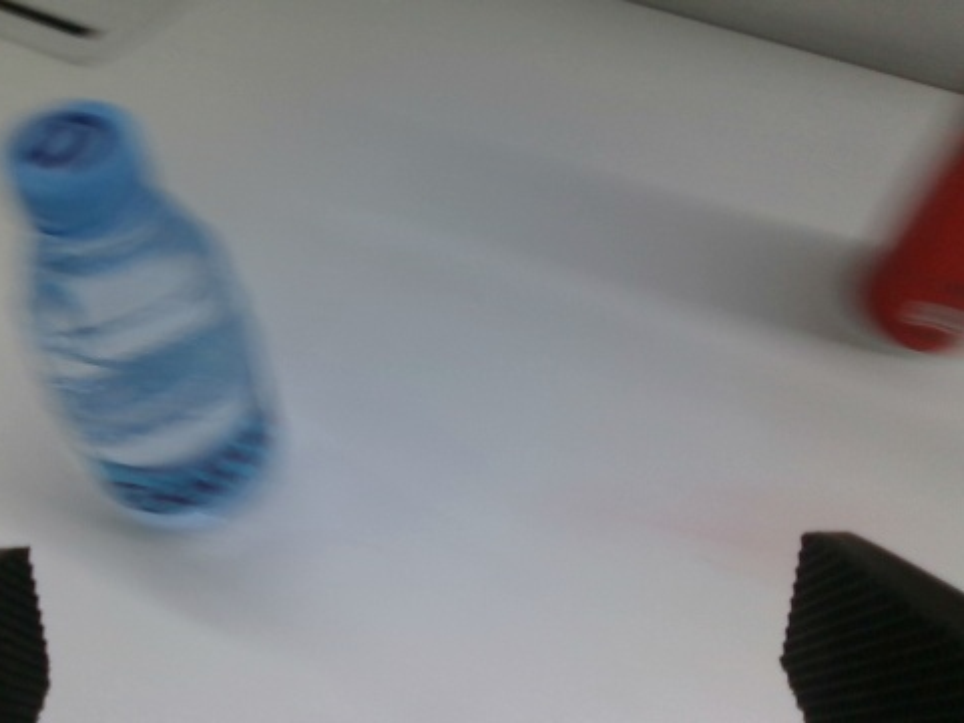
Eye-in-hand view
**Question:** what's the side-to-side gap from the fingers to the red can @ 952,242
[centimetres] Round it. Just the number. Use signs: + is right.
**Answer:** +19

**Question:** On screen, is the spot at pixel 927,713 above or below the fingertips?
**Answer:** below

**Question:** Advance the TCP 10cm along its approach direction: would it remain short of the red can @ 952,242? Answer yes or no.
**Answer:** yes

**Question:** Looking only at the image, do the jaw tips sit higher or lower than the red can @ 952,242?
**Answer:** lower

